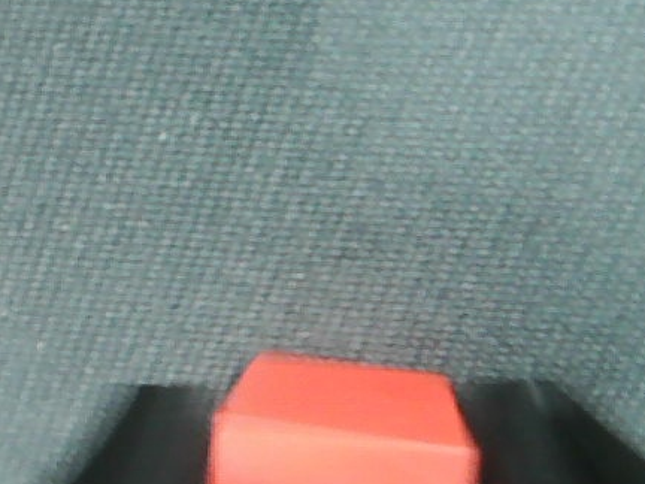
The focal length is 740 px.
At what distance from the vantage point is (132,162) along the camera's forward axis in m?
0.119

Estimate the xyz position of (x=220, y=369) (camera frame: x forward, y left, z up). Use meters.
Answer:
(0.122, 0.017, -0.021)

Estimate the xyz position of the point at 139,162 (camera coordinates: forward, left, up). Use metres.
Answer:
(0.119, 0.029, 0.013)

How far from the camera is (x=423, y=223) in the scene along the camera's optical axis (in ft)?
0.384

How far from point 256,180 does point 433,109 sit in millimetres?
30

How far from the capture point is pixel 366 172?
11.7 centimetres

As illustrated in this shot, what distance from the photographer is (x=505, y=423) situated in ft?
0.328

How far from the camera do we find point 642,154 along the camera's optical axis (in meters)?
0.114

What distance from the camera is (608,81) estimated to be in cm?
11.3

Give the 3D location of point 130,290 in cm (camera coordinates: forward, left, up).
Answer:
(12.2, 3.1, -0.8)

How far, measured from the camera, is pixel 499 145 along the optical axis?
115mm

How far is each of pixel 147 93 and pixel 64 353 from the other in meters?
0.045

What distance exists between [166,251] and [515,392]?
0.058m

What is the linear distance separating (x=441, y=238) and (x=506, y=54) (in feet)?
0.099

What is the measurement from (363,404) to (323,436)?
12mm

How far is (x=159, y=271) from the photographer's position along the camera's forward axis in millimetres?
121

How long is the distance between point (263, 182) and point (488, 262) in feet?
0.125

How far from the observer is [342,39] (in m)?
0.115
